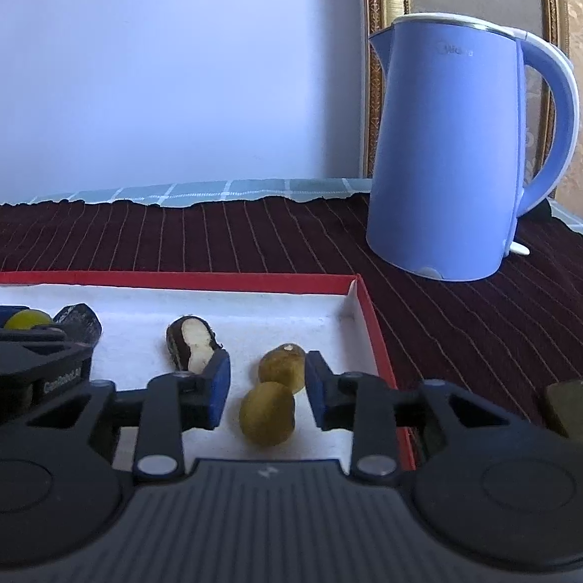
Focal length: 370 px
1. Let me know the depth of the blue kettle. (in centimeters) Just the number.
28.3
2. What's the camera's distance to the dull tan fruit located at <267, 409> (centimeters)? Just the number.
16.1
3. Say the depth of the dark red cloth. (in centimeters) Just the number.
23.4
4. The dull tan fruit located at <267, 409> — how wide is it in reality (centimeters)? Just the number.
2.5
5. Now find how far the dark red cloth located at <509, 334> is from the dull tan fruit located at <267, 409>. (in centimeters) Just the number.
19.6
